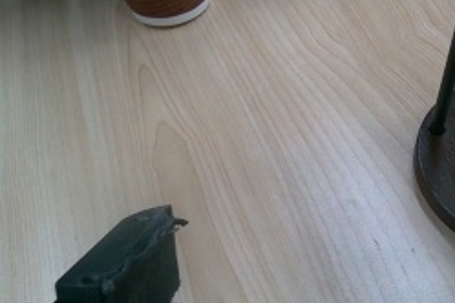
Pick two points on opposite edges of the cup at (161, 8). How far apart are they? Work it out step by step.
True span ≈ 5.5 cm
Edges: (130, 8), (205, 8)
Span in the image = 205 - 130 = 75 px
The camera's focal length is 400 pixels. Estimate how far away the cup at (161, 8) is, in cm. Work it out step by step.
Depth = focal length · true span / span in the image = 400 · 5.5 / 75 = 29.3 cm
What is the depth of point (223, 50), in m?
0.28
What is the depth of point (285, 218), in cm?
20.6
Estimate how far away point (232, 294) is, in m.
0.19
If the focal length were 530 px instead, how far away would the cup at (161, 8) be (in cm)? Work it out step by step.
Depth = focal length · true span / span in the image = 530 · 5.5 / 75 = 38.9 cm
